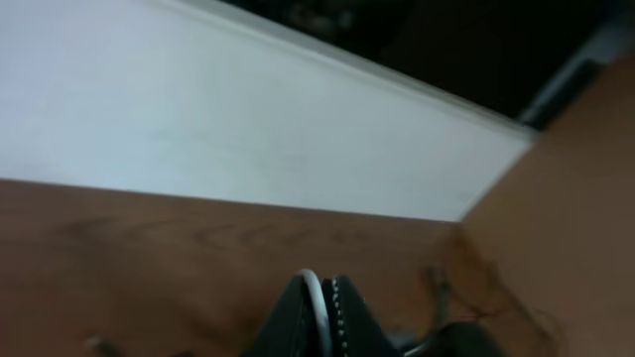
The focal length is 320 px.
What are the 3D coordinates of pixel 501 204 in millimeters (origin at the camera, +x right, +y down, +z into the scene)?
(570, 82, 1006)

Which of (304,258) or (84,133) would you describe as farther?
(304,258)

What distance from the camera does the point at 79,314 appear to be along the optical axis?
1.423 ft

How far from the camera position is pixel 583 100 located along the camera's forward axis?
84.1 centimetres

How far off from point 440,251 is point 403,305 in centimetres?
30.0

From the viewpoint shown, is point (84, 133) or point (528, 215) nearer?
point (84, 133)

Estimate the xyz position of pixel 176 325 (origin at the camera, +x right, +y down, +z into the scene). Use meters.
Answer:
(-0.216, 0.221, 0.480)

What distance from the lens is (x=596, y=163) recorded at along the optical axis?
2.643 ft

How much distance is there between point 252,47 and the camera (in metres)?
0.508

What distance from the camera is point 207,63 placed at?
0.502 m

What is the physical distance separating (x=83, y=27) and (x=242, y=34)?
0.206 meters

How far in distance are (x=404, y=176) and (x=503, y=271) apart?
0.458m

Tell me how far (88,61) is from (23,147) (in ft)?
0.614

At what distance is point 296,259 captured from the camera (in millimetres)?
686

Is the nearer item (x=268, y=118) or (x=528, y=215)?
(x=268, y=118)

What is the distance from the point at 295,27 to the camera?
0.606m

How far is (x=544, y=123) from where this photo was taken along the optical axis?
3.019ft

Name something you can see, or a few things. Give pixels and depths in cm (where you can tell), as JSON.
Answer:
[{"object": "white board", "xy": [248, 139], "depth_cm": 62.4}, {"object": "white cable", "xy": [313, 291]}]
